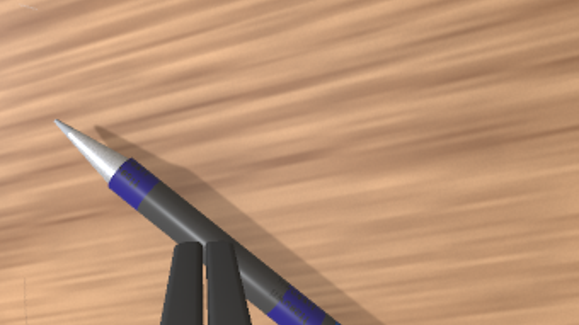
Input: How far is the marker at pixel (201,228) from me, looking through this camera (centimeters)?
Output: 16.5 centimeters.
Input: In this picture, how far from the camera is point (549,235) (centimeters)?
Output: 17.7 centimeters.
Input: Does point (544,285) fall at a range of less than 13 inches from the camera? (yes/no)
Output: Yes.
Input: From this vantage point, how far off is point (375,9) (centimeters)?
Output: 17.2 centimeters.
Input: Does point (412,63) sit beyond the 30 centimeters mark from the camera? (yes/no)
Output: No.
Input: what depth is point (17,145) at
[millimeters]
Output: 176 millimeters.
